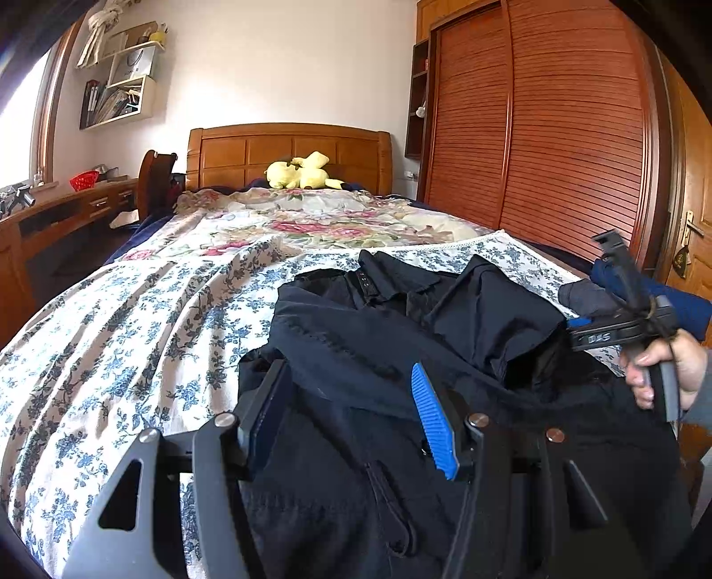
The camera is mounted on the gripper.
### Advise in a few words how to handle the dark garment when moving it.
Grip an edge and lift gently.

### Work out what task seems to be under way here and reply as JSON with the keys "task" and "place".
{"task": "folding or arranging a dark garment", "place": "on a bed"}

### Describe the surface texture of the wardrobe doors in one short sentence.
The doors have rows of narrow horizontal slats.

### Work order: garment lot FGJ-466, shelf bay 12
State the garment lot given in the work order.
Lot FGJ-466

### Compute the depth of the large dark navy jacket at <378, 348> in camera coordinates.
Approximately 320mm.

